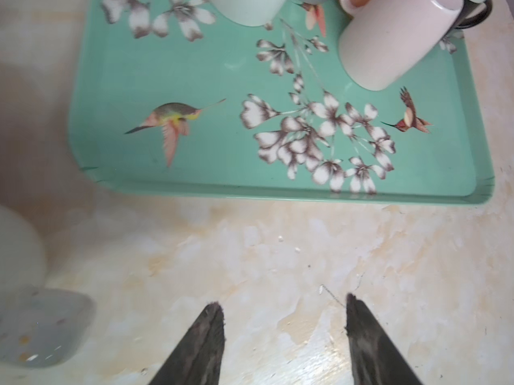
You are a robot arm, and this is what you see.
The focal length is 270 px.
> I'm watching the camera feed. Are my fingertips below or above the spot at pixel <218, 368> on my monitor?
above
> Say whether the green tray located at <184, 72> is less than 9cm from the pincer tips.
nope
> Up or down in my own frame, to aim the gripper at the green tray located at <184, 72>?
up
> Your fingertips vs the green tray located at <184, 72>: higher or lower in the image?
lower
